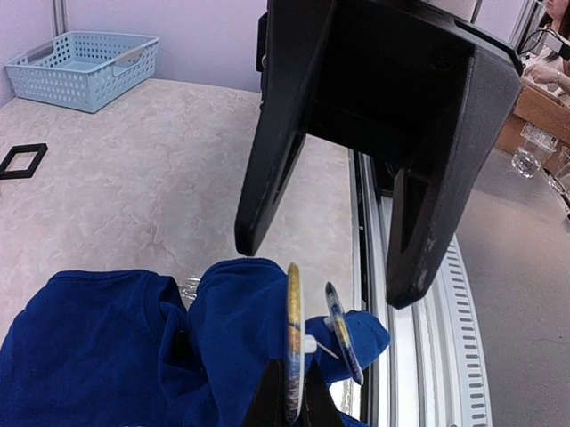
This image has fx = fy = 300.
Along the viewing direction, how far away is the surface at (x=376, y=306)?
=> 11.4 in.
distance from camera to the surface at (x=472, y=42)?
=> 2.9 in.
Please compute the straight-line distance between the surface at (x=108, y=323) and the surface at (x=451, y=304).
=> 13.5 in.
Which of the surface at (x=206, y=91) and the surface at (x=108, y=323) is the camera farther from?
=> The surface at (x=206, y=91).
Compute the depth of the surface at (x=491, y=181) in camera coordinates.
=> 19.5 in.
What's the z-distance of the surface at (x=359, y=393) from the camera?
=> 9.0 in.
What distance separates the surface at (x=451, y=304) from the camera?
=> 11.8 in.
